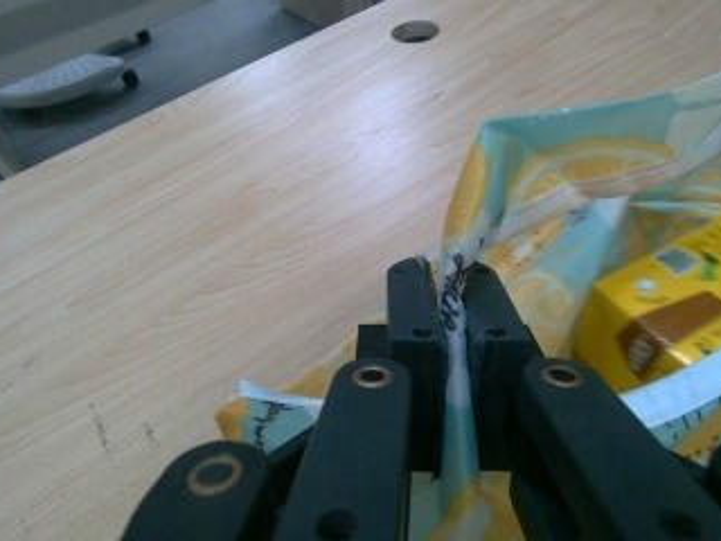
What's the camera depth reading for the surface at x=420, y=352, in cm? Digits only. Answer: 7.9
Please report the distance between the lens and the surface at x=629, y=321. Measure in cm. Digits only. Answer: 13.9
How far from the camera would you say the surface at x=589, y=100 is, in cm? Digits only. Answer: 38.2
